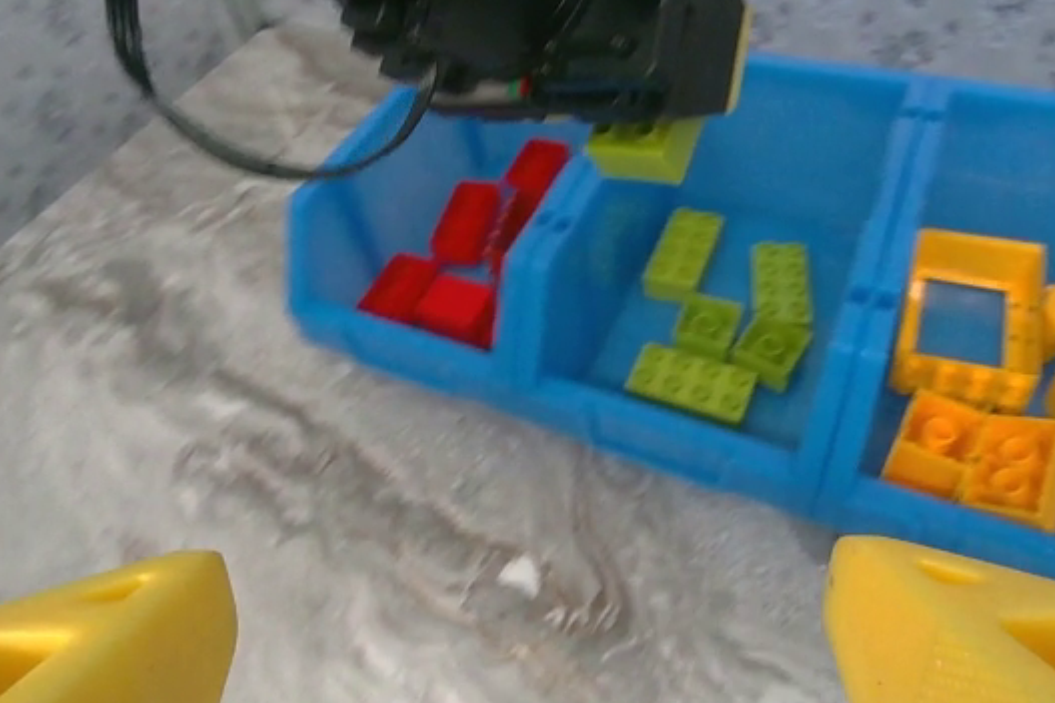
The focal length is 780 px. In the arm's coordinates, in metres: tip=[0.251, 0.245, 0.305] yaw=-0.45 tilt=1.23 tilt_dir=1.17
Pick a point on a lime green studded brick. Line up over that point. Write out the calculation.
Lime green studded brick: pixel (687, 243)
Going straight down, the gripper lands: below the picture
Offset right in the picture ≈ 0.067 m
Offset up in the picture ≈ 0.325 m
Picture right, in the arm's axes = (cos(yaw), sin(yaw)) = (cos(-0.45), sin(-0.45)) = (0.900, -0.435)
Picture up, in the arm's axes = (-sin(yaw), cos(yaw)) = (0.435, 0.900)
Move = offset right × picture right + offset up × picture up = 0.067 × (0.900, -0.435) + 0.325 × (0.435, 0.900) = (0.202, 0.263) m
Target = tip + move = (0.251, 0.245) + (0.202, 0.263) = (0.453, 0.508) m
Distance to move = √(0.202² + 0.263²) = 0.332 m
Lined up to begin with (within 0.02 m)? 0.332 ≥ 0.02, so no
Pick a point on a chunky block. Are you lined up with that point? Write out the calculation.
Chunky block: pixel (651, 153)
Going straight down, the gripper lands: below the picture
Offset right in the picture ≈ 0.034 m
Offset up in the picture ≈ 0.172 m
Picture right, in the arm's axes = (cos(yaw), sin(yaw)) = (cos(-0.45), sin(-0.45)) = (0.900, -0.435)
Picture up, in the arm's axes = (-sin(yaw), cos(yaw)) = (0.435, 0.900)
Move = offset right × picture right + offset up × picture up = 0.034 × (0.900, -0.435) + 0.172 × (0.435, 0.900) = (0.105, 0.140) m
Target = tip + move = (0.251, 0.245) + (0.105, 0.140) = (0.356, 0.385) m
Distance to move = √(0.105² + 0.140²) = 0.175 m
Lined up (within 0.02 m)? 0.175 ≥ 0.02, so no
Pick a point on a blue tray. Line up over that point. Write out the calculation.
Blue tray: pixel (833, 159)
Going straight down, the gripper lands: below the picture
Offset right in the picture ≈ 0.159 m
Offset up in the picture ≈ 0.344 m
Picture right, in the arm's axes = (cos(yaw), sin(yaw)) = (cos(-0.45), sin(-0.45)) = (0.900, -0.435)
Picture up, in the arm's axes = (-sin(yaw), cos(yaw)) = (0.435, 0.900)
Move = offset right × picture right + offset up × picture up = 0.159 × (0.900, -0.435) + 0.344 × (0.435, 0.900) = (0.293, 0.240) m
Target = tip + move = (0.251, 0.245) + (0.293, 0.240) = (0.544, 0.485) m
Distance to move = √(0.293² + 0.240²) = 0.379 m
Lined up to begin with (within 0.02 m)? 0.379 ≥ 0.02, so no
